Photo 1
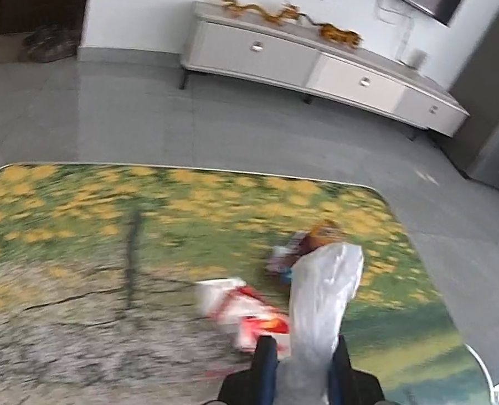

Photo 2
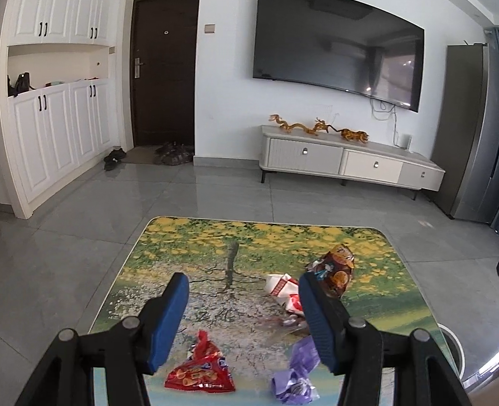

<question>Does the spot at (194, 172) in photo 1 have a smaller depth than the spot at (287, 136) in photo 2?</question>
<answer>Yes.</answer>
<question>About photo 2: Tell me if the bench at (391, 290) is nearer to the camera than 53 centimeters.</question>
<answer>Yes.</answer>
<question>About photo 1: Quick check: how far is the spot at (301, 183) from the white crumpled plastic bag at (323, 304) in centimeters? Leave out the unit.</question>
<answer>39.0</answer>
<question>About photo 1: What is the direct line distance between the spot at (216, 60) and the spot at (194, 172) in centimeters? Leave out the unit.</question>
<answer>130.0</answer>
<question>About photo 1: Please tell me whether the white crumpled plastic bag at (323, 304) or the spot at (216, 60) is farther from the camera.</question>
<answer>spot at (216, 60)</answer>
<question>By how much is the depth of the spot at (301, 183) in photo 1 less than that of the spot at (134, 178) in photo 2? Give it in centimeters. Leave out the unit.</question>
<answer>136.3</answer>
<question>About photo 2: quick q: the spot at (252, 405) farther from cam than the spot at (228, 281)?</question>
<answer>No.</answer>
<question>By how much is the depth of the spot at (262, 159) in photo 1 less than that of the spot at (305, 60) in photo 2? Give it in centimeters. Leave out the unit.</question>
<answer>22.1</answer>
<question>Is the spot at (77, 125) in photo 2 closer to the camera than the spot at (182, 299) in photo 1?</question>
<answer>No.</answer>
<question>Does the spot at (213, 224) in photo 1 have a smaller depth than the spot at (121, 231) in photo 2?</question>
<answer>Yes.</answer>
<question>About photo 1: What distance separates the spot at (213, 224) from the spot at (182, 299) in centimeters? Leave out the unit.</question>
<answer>10.7</answer>
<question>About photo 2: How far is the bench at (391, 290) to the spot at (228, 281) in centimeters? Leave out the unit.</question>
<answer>32.0</answer>
